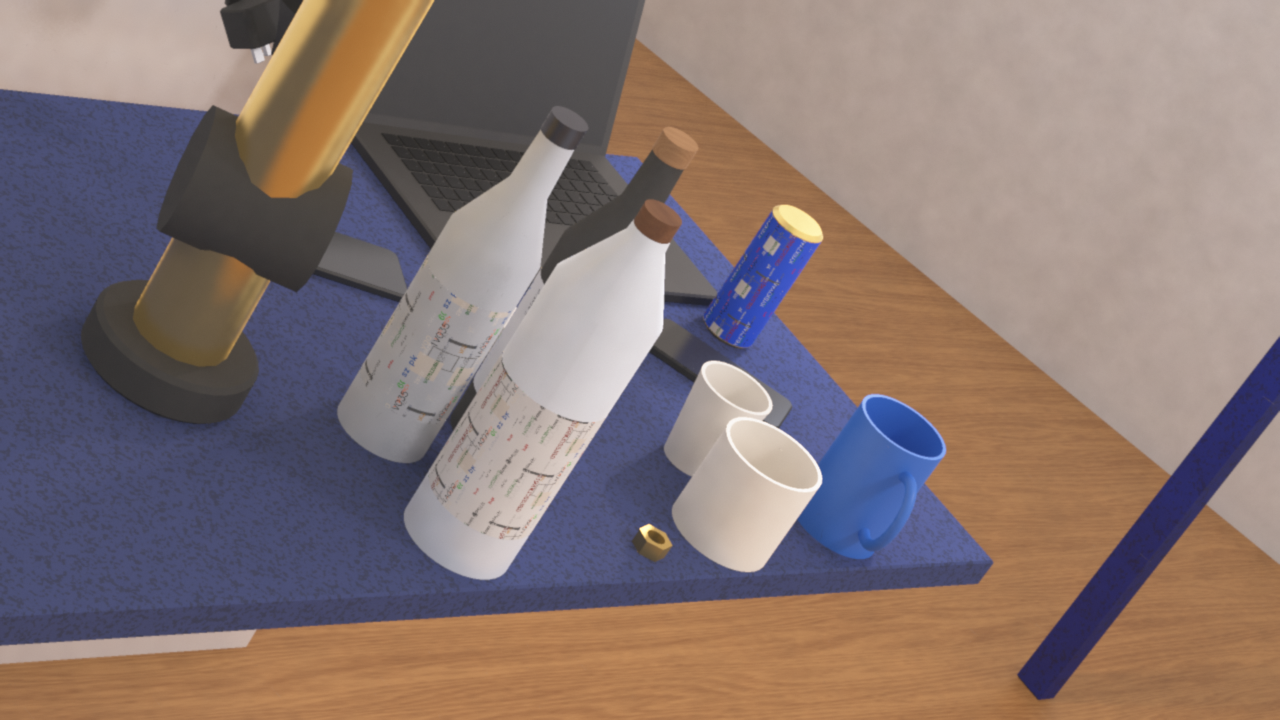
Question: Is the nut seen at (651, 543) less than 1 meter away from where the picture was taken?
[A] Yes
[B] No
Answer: [B] No

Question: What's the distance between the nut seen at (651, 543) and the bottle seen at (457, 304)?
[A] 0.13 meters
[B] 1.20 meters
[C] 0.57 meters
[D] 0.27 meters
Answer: [D] 0.27 meters

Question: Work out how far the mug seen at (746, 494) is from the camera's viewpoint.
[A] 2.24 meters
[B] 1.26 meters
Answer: [A] 2.24 meters

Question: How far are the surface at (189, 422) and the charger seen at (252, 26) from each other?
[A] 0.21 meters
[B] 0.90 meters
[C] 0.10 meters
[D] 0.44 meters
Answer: [D] 0.44 meters

